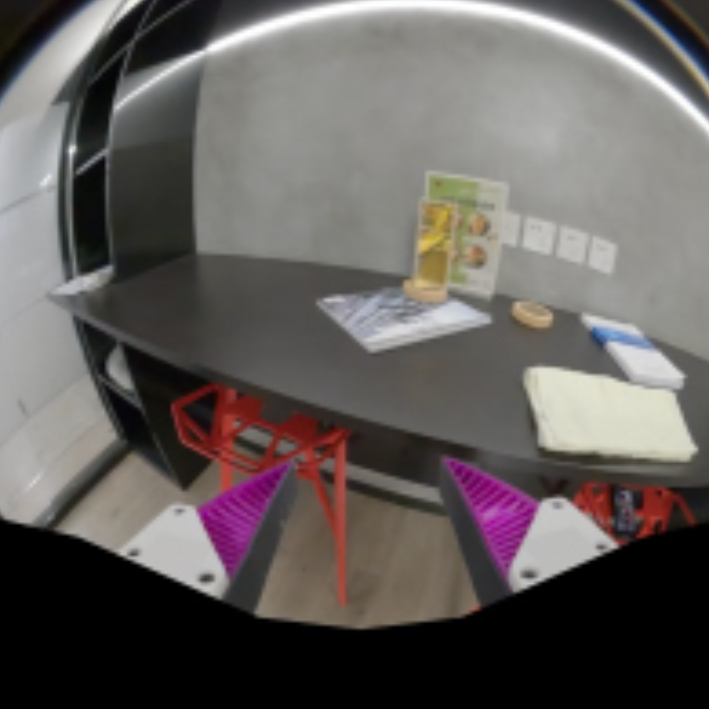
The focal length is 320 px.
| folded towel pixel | 609,412 |
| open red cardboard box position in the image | Open red cardboard box not visible |
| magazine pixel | 401,314 |
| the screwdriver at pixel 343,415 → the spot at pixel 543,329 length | Not in view |
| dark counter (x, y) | 281,318 |
